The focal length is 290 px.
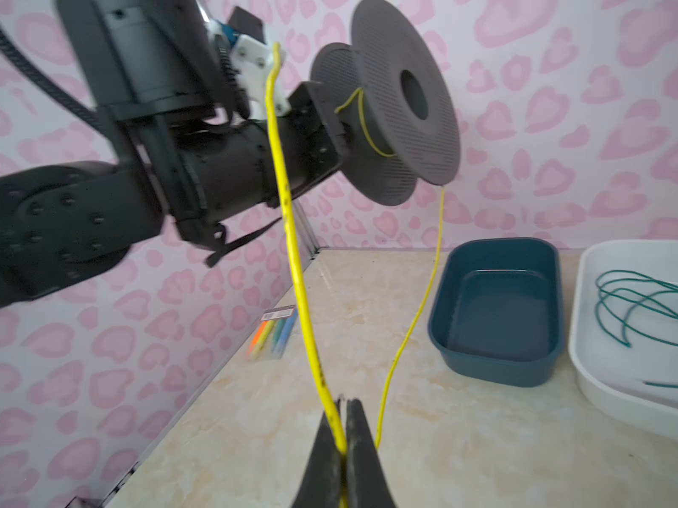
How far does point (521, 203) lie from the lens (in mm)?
541

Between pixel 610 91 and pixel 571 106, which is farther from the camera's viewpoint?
pixel 571 106

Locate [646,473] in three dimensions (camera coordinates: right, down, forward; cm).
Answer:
(29.9, 19.9, 27.2)

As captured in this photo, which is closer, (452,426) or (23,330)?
(452,426)

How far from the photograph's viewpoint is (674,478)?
26.3cm

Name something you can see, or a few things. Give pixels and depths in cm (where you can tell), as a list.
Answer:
- dark green cord (600,286)
- white tub (605,400): 29.6 cm
- yellow wire (290,229)

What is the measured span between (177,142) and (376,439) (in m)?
0.405

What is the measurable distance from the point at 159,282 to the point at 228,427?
1.070 ft

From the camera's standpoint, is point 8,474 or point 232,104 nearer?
point 232,104

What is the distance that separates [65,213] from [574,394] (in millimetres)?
503

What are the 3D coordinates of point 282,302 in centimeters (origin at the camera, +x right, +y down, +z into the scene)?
(-14.6, 12.1, 74.7)

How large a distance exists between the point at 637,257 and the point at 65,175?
0.619 m

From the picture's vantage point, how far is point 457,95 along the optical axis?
0.499m

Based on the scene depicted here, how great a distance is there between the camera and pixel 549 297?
0.446 metres

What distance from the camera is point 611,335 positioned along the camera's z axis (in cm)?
37.1

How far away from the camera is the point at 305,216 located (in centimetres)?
89.9

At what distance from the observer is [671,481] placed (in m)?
0.262

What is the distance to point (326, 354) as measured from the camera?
0.552m
